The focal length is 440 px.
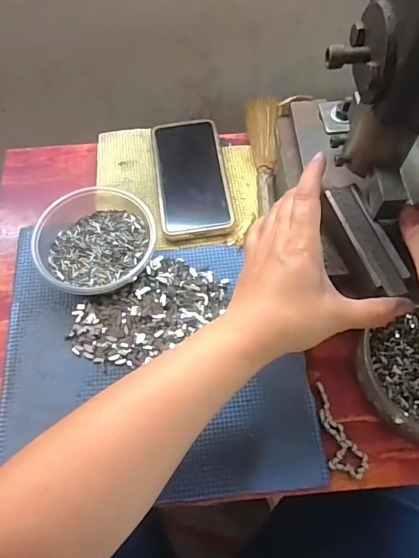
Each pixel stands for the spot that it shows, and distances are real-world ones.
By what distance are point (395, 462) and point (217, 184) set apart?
31.8cm

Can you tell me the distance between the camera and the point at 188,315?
16.16 inches

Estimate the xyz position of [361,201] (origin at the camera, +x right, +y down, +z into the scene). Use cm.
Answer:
(12.0, -6.1, 34.8)

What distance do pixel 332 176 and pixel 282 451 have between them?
0.807 ft

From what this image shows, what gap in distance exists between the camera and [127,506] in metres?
0.283

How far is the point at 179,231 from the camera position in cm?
46.1

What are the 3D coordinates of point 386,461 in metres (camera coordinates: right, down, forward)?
(0.149, 0.154, 0.372)

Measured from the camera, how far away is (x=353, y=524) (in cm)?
43.7

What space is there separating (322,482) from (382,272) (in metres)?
0.178

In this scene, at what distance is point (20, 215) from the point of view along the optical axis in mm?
496

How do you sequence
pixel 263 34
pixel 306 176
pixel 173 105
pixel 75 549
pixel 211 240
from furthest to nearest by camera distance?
pixel 173 105 > pixel 263 34 > pixel 211 240 > pixel 306 176 > pixel 75 549

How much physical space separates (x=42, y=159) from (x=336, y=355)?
40.5 centimetres

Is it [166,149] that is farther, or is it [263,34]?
[263,34]

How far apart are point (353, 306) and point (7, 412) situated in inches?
12.15

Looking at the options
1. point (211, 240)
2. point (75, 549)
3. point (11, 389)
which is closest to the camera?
point (75, 549)

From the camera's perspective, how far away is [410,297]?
0.316 meters

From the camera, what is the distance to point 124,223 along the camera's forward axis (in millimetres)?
442

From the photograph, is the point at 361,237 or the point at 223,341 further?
the point at 361,237

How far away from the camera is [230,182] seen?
498 mm

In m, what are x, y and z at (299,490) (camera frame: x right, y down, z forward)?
(0.073, 0.172, 0.358)

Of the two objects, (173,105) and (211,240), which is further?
(173,105)

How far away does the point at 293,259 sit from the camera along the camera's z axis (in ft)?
1.012

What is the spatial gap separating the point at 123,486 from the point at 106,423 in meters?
0.040
